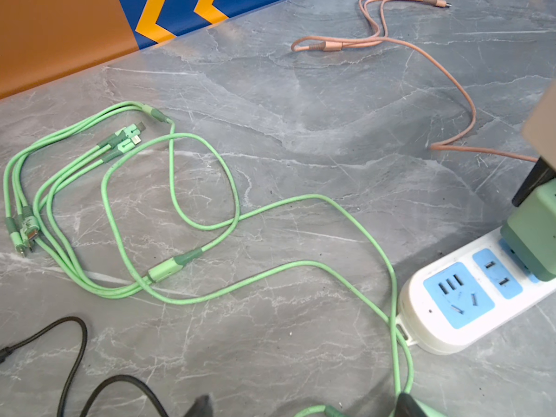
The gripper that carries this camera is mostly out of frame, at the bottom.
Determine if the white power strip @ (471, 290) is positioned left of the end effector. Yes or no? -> no
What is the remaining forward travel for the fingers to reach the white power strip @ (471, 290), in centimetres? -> approximately 10.4 centimetres
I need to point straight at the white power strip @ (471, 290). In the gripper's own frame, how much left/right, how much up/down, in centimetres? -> 10.8 centimetres to the right; 3.5 centimetres down
